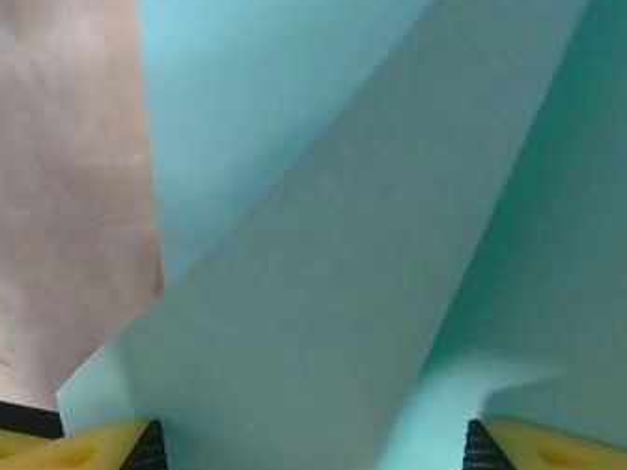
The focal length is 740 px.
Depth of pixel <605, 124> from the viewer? 2.8 in.
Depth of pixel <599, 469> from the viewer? 3.0 in.
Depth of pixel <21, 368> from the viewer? 7.7 in.
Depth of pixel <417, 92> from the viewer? 3.1 in.
